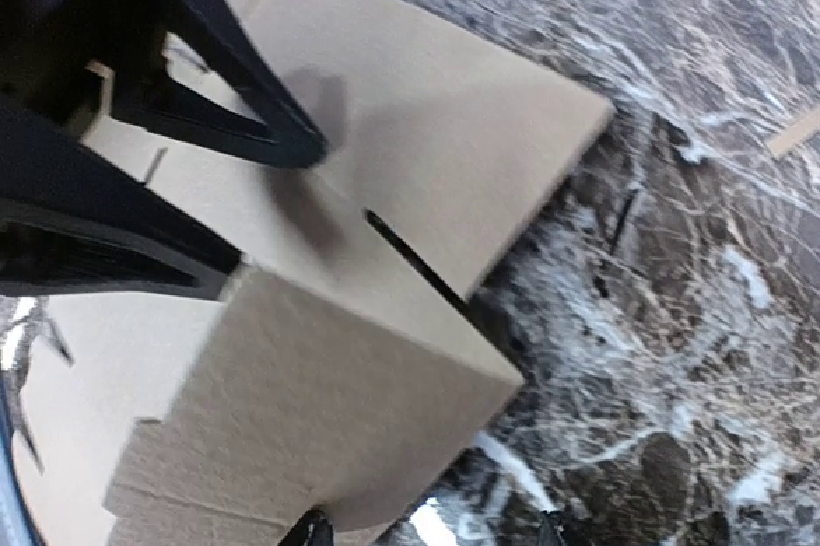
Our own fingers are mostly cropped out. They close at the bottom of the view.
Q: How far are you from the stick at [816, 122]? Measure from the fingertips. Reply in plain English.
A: From the end effector fingertips to the stick at [816, 122] it is 12.8 cm.
